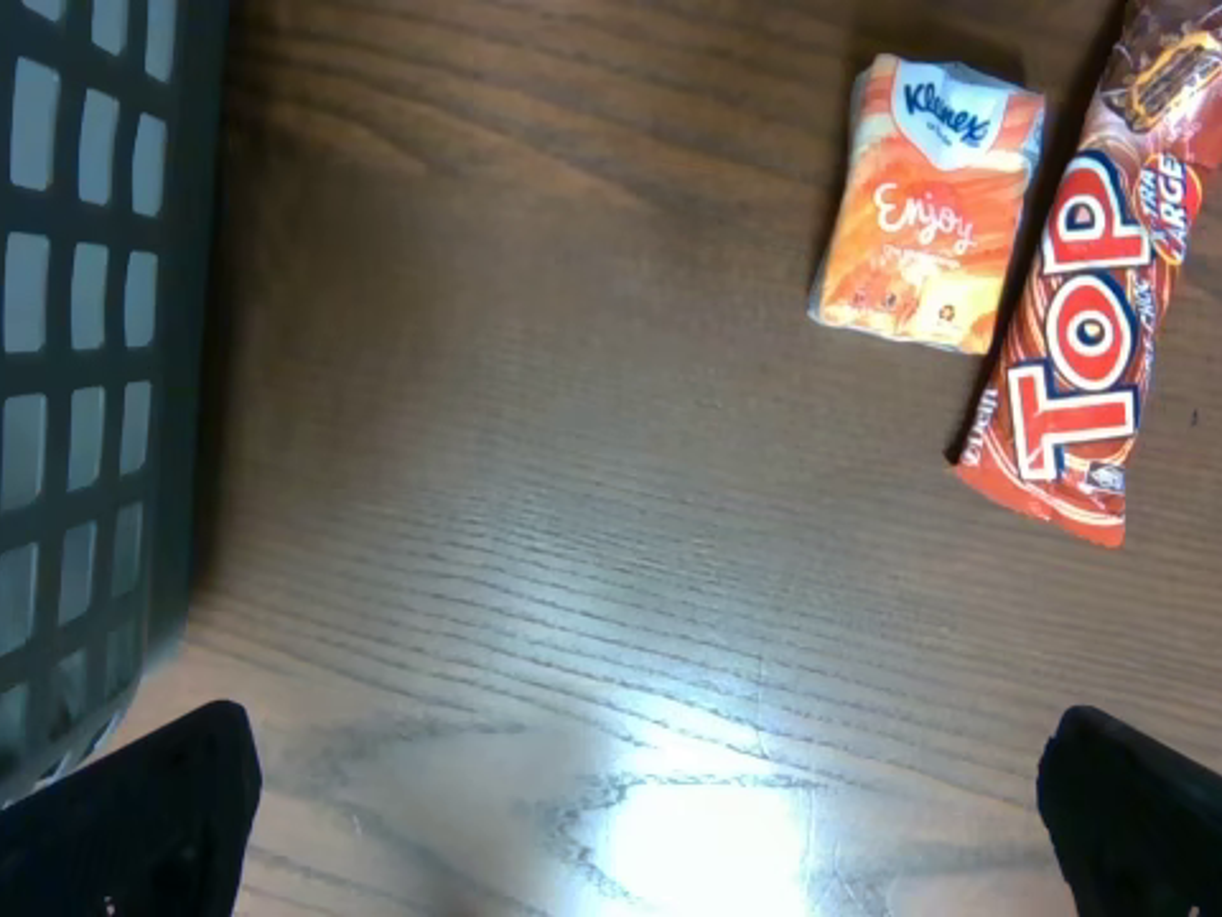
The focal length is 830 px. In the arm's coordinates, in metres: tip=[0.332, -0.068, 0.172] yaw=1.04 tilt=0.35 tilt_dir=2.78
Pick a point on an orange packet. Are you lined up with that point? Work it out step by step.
Orange packet: at (945, 123)
Spot straight below the gripper: (673, 498)
Error right in the picture: about 0.073 m
Error up in the picture: about 0.110 m
Picture right, in the arm's axes = (cos(yaw), sin(yaw)) = (cos(1.04), sin(1.04)) = (0.506, 0.862)
Picture up, in the arm's axes = (-sin(yaw), cos(yaw)) = (-0.862, 0.506)
Move = error right * picture right + error up * picture up = 0.073 * (0.506, 0.862) + 0.110 * (-0.862, 0.506) = (-0.058, 0.119) m
New position = tip + move = (0.332, -0.068) + (-0.058, 0.119) = (0.274, 0.051) m
Distance to move = sqrt((-0.058)^2 + 0.119^2) = 0.132 m
Lined up (within 0.02 m)? 0.132 >= 0.02, so no
